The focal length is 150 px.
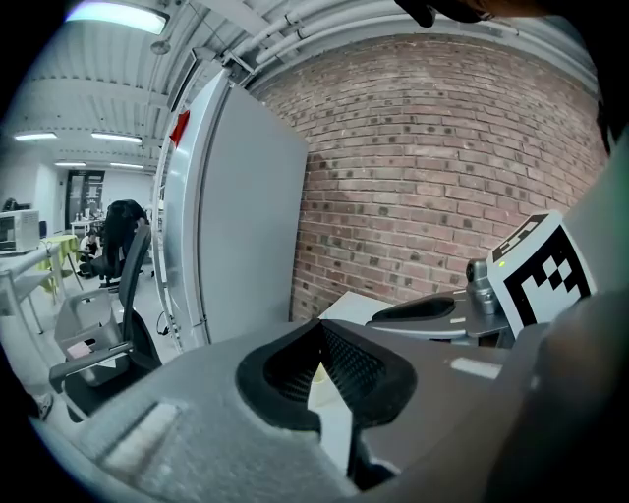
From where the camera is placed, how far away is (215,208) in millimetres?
389

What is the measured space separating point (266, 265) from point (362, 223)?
0.47 meters

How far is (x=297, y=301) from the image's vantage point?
2.925ft

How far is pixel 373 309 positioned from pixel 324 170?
0.71 m

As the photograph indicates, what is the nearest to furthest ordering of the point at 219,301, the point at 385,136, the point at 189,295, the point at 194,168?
1. the point at 194,168
2. the point at 189,295
3. the point at 219,301
4. the point at 385,136

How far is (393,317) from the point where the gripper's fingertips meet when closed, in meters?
0.10

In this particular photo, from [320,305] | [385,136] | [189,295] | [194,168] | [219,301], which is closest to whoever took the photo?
[194,168]

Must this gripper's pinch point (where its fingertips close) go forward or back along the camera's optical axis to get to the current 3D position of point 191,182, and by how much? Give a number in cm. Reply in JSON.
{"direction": "forward", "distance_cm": 19.2}

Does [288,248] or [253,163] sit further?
[288,248]

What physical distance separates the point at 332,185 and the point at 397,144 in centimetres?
36.5

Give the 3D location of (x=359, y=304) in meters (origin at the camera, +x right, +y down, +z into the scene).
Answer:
(0.179, 0.235, 0.585)

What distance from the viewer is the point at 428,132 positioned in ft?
1.50

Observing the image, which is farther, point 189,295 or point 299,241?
point 299,241

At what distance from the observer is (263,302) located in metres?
0.65

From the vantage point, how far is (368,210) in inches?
25.30

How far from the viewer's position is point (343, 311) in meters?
0.52

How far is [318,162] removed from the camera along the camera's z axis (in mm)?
752

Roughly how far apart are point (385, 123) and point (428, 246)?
607mm

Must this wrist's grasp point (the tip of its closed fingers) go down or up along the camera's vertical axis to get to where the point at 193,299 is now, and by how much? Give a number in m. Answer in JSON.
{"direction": "down", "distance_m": 0.101}

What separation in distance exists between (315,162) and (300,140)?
0.515 ft

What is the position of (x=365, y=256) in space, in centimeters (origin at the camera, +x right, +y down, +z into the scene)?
(22.5, 4.2, 66.4)

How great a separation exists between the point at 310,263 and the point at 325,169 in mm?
521

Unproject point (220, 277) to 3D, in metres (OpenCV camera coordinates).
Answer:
(-0.320, 0.099, 0.442)

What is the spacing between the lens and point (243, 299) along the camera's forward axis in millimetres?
539

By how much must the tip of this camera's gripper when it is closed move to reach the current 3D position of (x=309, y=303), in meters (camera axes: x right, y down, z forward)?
(-0.051, 0.274, 0.735)

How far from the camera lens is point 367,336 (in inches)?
3.00
